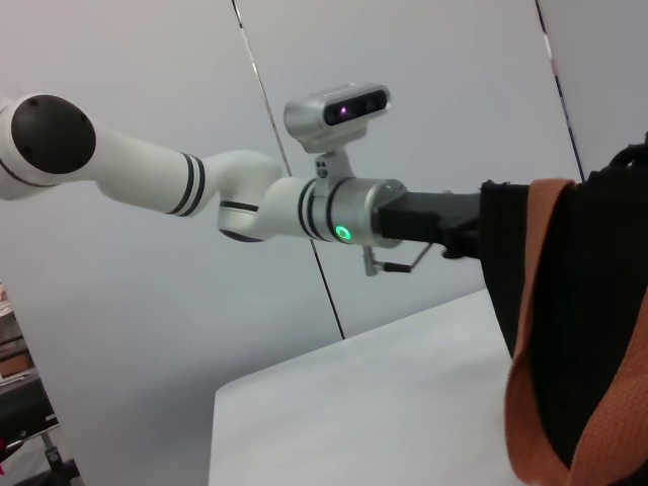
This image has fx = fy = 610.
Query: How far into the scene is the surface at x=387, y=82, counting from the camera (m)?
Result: Depth: 0.825 meters.
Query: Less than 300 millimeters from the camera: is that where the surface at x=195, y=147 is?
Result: No
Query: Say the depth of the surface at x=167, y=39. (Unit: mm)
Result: The depth is 787 millimeters.
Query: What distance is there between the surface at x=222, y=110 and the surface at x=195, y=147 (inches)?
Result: It's about 2.3 inches.
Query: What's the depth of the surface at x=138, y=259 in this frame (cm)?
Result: 80.7 centimeters from the camera.
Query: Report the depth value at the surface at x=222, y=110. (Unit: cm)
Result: About 80.3 centimeters.
